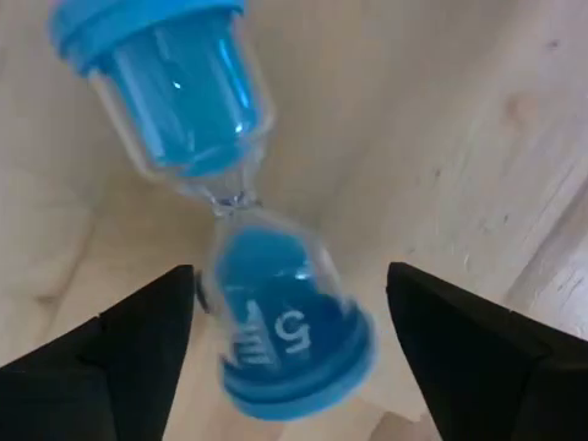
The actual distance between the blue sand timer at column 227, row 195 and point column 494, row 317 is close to 6.7 cm.
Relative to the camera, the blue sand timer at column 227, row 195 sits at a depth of 10.6 cm.
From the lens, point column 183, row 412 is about 13.9 cm away.
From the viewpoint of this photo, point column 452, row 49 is 11.9 cm away.
